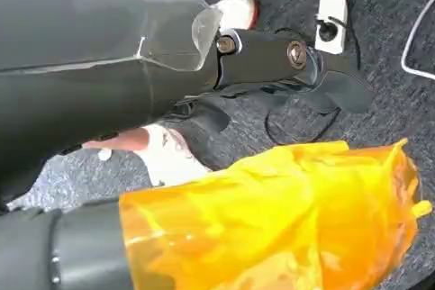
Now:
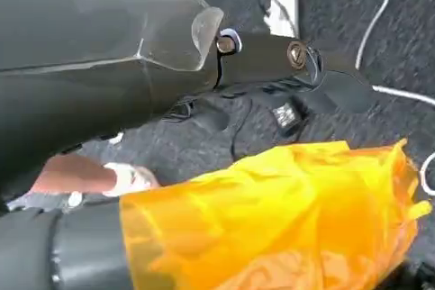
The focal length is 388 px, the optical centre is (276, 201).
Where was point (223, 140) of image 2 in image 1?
[259, 111]
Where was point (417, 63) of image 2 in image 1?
out of view
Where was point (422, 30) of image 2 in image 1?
out of view
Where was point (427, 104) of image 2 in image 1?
out of view
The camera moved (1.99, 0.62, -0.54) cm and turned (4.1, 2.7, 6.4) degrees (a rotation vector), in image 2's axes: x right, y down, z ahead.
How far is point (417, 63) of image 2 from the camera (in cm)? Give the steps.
Match in image 1: out of view, so can't triangulate
Estimated depth ~ 67.1 cm
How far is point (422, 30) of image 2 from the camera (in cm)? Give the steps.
Match in image 1: out of view, so can't triangulate
Estimated depth ~ 67.7 cm
